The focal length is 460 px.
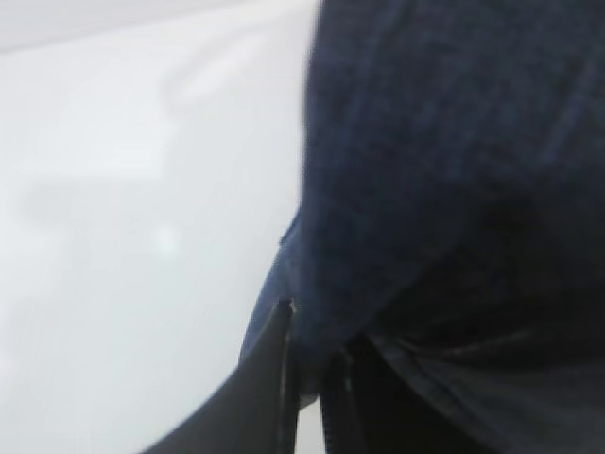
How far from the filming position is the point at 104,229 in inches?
11.46

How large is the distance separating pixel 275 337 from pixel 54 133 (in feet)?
1.025

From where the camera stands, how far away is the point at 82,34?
0.405 m

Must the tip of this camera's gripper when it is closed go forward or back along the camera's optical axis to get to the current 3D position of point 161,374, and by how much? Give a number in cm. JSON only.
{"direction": "forward", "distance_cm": 11.4}

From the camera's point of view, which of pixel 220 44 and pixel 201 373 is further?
pixel 220 44

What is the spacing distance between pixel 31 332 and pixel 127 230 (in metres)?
0.075

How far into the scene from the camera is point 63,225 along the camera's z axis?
0.964ft

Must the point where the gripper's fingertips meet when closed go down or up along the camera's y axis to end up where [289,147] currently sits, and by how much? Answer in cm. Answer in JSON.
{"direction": "up", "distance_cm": 7.6}

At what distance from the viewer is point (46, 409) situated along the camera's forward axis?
0.230 m

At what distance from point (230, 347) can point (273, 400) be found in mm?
174

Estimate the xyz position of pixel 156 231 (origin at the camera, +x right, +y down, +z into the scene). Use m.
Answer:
(-0.090, 0.012, 0.287)

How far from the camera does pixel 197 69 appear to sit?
0.375 meters

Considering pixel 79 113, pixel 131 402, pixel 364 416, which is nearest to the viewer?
pixel 364 416

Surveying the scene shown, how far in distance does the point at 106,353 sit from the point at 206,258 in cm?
7.1

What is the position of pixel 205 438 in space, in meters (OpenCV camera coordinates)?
(-0.013, 0.031, 0.064)

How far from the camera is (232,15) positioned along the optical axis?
0.414 meters

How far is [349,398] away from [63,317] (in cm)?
23.1

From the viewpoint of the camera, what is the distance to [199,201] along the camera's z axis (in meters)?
0.295

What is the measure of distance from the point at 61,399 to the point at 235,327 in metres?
0.091

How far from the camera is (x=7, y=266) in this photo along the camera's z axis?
27.8 cm

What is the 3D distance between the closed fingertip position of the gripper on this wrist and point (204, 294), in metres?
0.149

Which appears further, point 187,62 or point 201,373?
point 187,62

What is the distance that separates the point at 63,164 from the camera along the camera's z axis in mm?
323

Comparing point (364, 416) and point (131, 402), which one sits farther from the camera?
point (131, 402)

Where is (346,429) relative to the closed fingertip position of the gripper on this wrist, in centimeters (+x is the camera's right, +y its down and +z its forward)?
(0.4, 0.0, -5.3)

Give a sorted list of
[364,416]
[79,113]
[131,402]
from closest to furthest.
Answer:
[364,416], [131,402], [79,113]

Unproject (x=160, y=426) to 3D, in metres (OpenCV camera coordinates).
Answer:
(-0.067, 0.101, 0.221)
